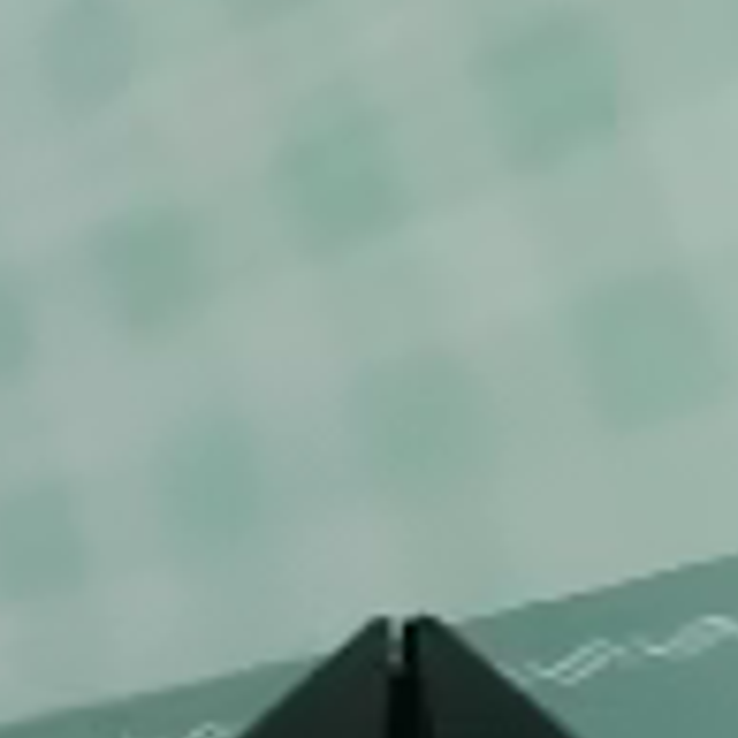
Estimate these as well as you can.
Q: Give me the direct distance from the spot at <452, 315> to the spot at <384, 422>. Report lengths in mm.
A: 40 millimetres
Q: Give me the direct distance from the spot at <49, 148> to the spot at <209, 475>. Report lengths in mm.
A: 129 millimetres
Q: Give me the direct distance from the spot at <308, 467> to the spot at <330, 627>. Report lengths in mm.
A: 50 millimetres
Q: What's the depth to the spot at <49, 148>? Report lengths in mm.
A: 598 millimetres
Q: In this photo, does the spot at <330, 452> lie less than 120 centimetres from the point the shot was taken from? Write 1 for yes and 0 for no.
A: 1
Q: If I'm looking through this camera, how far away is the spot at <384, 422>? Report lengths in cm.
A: 53.0 centimetres
